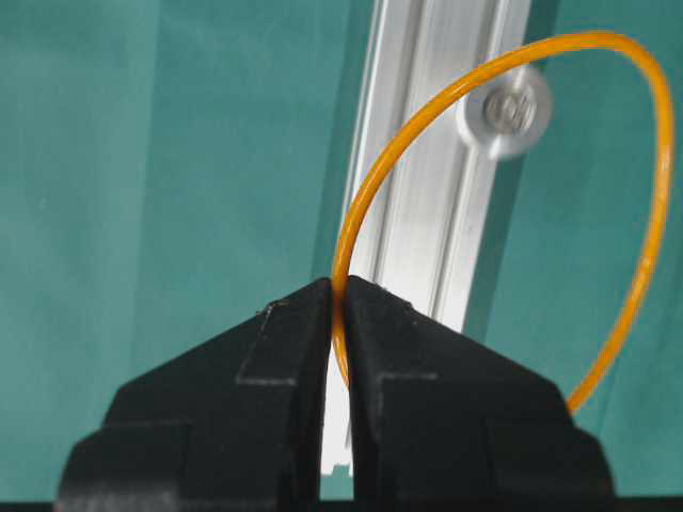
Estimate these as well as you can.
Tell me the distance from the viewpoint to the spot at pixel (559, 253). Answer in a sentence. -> In this image, the depth of the spot at pixel (559, 253) is roughly 33.9 centimetres.
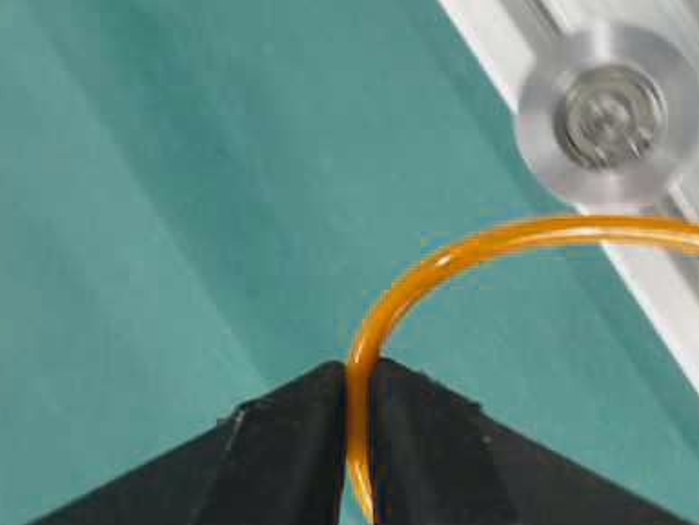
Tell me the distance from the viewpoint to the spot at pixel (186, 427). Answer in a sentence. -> In this image, the depth of the spot at pixel (186, 427) is roughly 29.7 centimetres.
